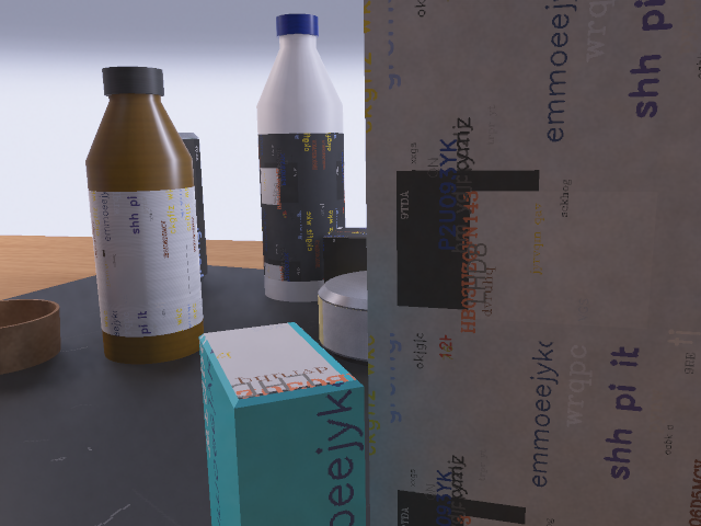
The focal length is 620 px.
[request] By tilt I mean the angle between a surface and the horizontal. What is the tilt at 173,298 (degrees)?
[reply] 90
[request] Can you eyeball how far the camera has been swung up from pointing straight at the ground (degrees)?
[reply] 79
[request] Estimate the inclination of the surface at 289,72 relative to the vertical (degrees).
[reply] 25
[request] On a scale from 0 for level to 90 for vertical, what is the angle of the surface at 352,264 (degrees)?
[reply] 90
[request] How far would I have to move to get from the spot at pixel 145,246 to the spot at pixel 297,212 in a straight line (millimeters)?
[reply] 139
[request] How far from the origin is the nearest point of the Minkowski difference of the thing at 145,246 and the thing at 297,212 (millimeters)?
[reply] 90
